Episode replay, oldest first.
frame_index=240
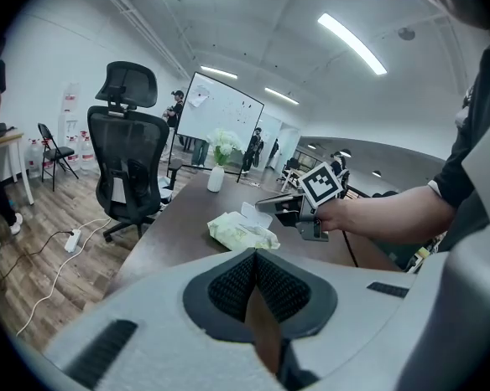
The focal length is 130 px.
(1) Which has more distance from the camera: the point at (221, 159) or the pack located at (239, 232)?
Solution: the point at (221, 159)
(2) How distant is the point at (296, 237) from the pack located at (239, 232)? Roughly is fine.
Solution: ~28 centimeters
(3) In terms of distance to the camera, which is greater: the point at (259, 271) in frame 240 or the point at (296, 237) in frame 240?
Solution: the point at (296, 237) in frame 240
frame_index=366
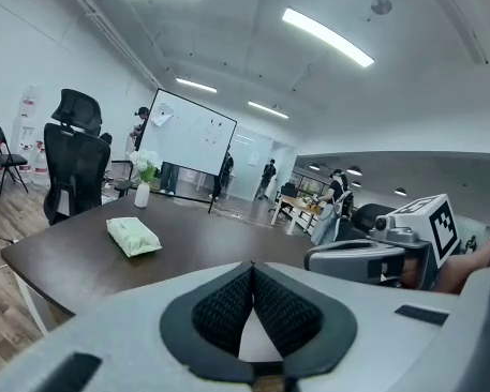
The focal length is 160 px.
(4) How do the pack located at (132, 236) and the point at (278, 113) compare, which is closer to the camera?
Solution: the pack located at (132, 236)
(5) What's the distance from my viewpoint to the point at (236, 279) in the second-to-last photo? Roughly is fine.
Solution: ~8 centimeters
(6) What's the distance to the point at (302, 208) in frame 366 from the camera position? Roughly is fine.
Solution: ~266 centimeters
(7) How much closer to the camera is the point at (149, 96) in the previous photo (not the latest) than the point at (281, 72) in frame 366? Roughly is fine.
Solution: 311 centimeters
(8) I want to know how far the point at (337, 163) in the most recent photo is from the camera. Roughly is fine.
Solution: ~501 centimeters
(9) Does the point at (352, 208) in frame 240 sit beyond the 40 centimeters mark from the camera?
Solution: no
